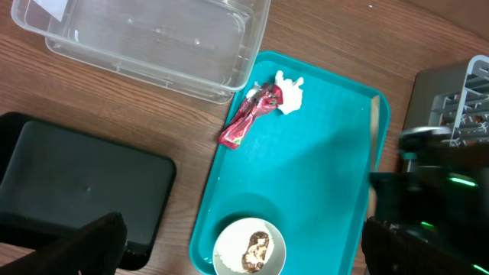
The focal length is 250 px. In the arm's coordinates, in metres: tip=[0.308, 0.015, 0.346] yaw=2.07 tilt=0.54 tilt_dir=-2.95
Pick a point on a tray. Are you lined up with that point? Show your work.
Tray: pixel (289, 180)
Going straight down, the gripper lands at: (208, 167)
Gap right in the picture ~ 0.149 m
Gap up in the picture ~ -0.024 m
Picture right, in the arm's axes = (cos(yaw), sin(yaw)) = (cos(2.07), sin(2.07)) = (-0.479, 0.878)
Picture up, in the arm's axes = (-sin(yaw), cos(yaw)) = (-0.878, -0.479)
Move = gap right * picture right + gap up * picture up = 0.149 * (-0.479, 0.878) + (-0.024) * (-0.878, -0.479) = (-0.050, 0.142) m
Goal = tip + move = (0.308, 0.015) + (-0.050, 0.142) = (0.258, 0.157) m
Distance to move = sqrt((-0.050)**2 + 0.142**2) = 0.151 m
Lined up (within 0.02 m)? 0.151 >= 0.02, so no
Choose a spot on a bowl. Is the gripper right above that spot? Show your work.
Bowl: pixel (233, 239)
Going straight down, the gripper lands at: (208, 167)
Gap right in the picture ~ 0.043 m
Gap up in the picture ~ -0.122 m
Picture right, in the arm's axes = (cos(yaw), sin(yaw)) = (cos(2.07), sin(2.07)) = (-0.479, 0.878)
Picture up, in the arm's axes = (-sin(yaw), cos(yaw)) = (-0.878, -0.479)
Move = gap right * picture right + gap up * picture up = 0.043 * (-0.479, 0.878) + (-0.122) * (-0.878, -0.479) = (0.087, 0.096) m
Goal = tip + move = (0.308, 0.015) + (0.087, 0.096) = (0.395, 0.111) m
Distance to move = sqrt(0.087**2 + 0.096**2) = 0.130 m
Lined up (within 0.02 m)? 0.130 >= 0.02, so no
